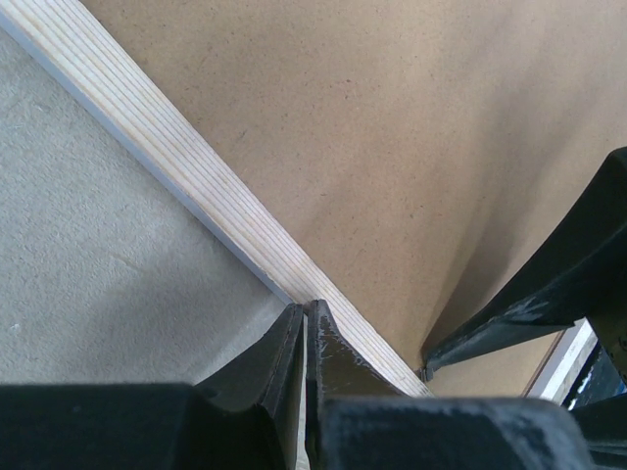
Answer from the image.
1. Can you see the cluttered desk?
No.
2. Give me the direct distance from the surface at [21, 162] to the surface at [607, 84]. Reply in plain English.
Roughly 30.7 cm in a straight line.
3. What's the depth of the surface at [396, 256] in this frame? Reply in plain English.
The depth is 18.0 cm.
